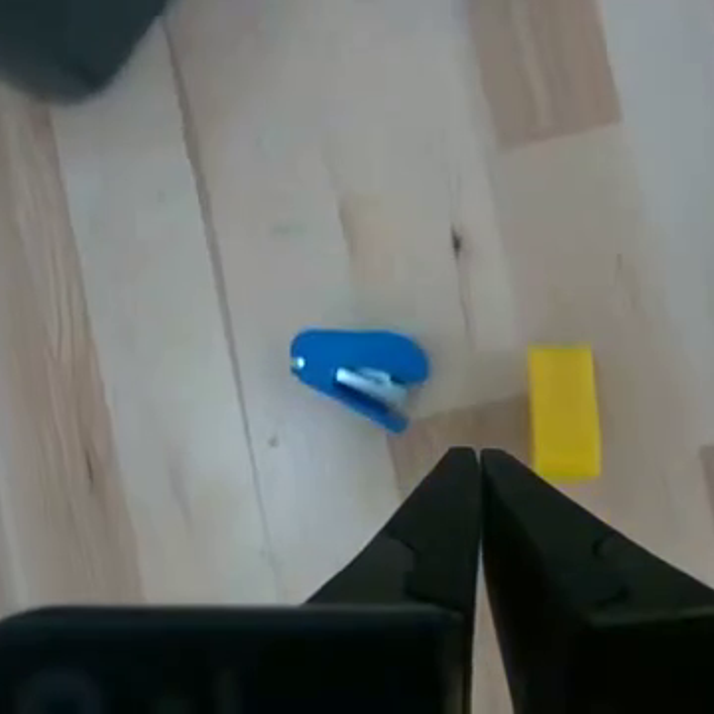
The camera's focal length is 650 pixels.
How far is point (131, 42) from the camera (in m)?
0.205
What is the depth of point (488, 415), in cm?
19.4
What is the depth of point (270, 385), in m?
0.201
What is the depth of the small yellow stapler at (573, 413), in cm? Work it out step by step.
True span ≈ 1.8 cm
Endpoints: (531, 415), (598, 412)
Apparent span = sqrt((598 - 531)^2 + (415 - 412)^2) = 67 px
Distance = focal length * true span / apparent span = 650 * 1.8 / 67 = 17.5 cm
